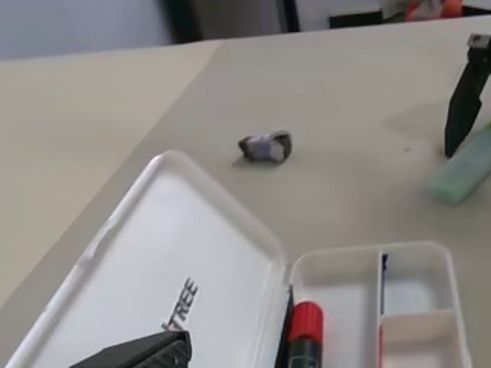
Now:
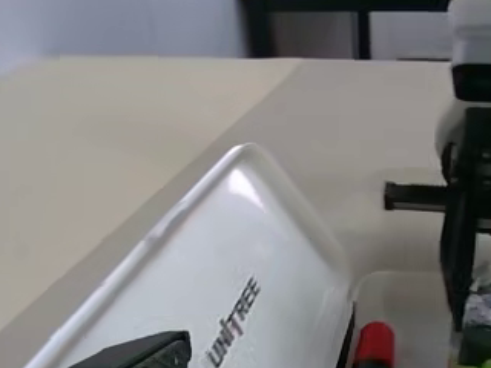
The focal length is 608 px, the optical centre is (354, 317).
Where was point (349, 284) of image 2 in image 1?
[284, 269]
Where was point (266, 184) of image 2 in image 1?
[191, 187]
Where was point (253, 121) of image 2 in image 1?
[181, 112]
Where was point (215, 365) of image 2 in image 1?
hidden
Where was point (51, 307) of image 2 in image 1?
[7, 325]
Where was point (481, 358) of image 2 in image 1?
moved
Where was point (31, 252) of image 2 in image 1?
out of view
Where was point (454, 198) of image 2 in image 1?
moved
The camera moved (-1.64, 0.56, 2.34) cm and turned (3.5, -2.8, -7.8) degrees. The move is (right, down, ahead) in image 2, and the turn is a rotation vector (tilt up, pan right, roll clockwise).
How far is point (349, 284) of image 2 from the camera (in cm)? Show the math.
Match in image 1: (284, 269)
Lens distortion: small
With the camera's turn undone = (284, 269) rotated by (-3.5, 2.8, 7.8) degrees = (319, 299)
Shift in x = 319 - 349 = -30 px
Pixels from centre = 319 - 354 = -35 px
Depth = (focal length * move right - pixels from centre * move ahead) / shift = (608 * (-1.64) - (-35) * 2.34) / (-30) = (-997.12 - (-81.9)) / (-30) = -915.22 / (-30) = 30.5 cm
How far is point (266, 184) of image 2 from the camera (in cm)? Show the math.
Match in image 1: (191, 187)
Lens distortion: small
With the camera's turn undone = (191, 187) rotated by (-3.5, 2.8, 7.8) degrees = (240, 208)
Shift in x = 240 - 266 = -26 px
Pixels from centre = 240 - 354 = -114 px
Depth = (focal length * move right - pixels from centre * move ahead) / shift = (608 * (-1.64) - (-114) * 2.34) / (-26) = (-997.12 - (-266.76)) / (-26) = -730.36 / (-26) = 28.1 cm
